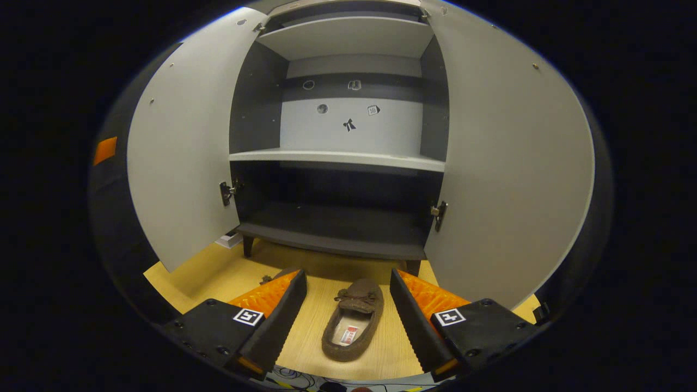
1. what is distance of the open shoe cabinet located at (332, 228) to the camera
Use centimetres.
about 41.1 centimetres
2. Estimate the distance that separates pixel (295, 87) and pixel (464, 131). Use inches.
about 23.3 inches
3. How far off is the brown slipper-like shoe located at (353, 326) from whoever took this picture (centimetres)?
about 24.8 centimetres
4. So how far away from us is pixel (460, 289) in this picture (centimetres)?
about 16.7 centimetres
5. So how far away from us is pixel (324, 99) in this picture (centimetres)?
about 50.6 centimetres
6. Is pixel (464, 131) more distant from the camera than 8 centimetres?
yes
